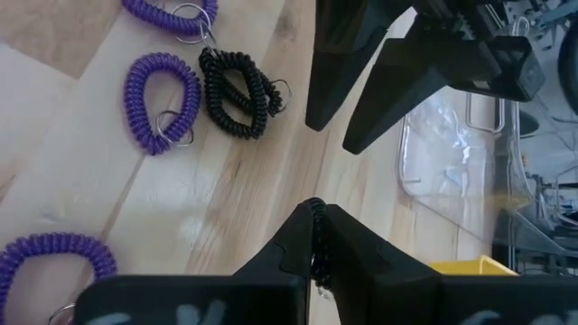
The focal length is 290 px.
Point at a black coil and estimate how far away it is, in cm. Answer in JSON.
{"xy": [259, 105], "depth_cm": 19.2}
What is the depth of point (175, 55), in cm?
17.2
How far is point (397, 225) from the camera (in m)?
0.285
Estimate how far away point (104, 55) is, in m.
0.156
